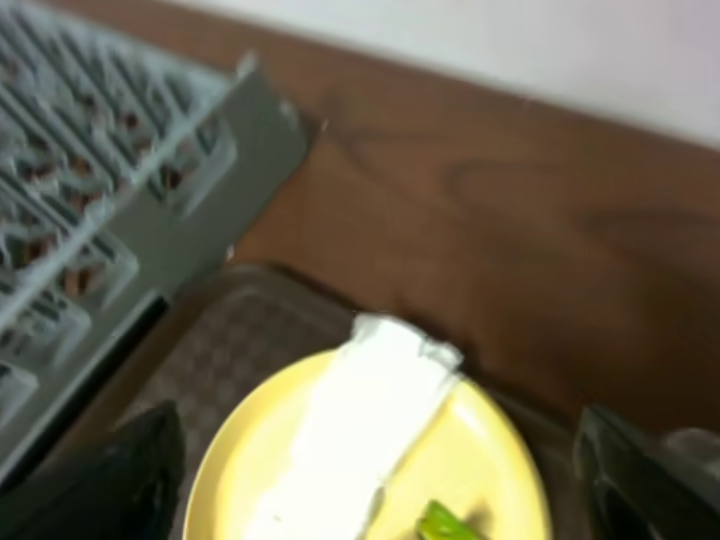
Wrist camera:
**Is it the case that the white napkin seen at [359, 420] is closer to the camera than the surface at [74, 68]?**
Yes.

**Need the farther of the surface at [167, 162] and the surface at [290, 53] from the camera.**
The surface at [290, 53].

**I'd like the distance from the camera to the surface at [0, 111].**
About 42.5 cm.

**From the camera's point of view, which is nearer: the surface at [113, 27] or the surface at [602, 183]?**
The surface at [602, 183].

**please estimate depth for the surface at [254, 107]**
About 31.8 cm.

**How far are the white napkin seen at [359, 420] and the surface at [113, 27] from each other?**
About 47.9 cm.

